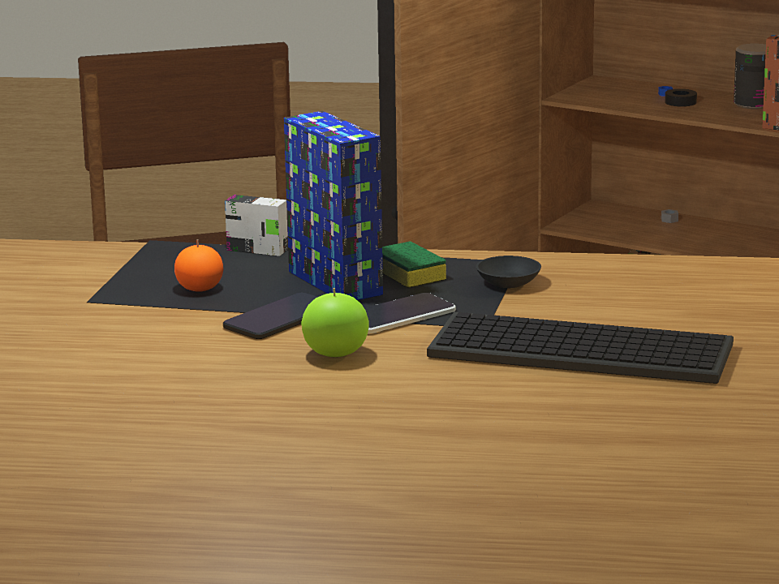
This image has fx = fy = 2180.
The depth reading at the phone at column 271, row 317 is 2.8 metres.
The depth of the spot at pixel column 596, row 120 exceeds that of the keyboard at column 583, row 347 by 1.7 metres.
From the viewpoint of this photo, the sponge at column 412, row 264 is 2.9 metres away.
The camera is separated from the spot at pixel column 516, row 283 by 2.9 metres.
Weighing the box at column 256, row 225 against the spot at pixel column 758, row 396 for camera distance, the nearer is the spot at pixel column 758, row 396.
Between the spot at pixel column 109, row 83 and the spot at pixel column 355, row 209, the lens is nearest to the spot at pixel column 355, row 209.
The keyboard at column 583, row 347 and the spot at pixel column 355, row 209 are 0.4 metres apart.
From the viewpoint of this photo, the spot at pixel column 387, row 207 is 5.1 metres away.
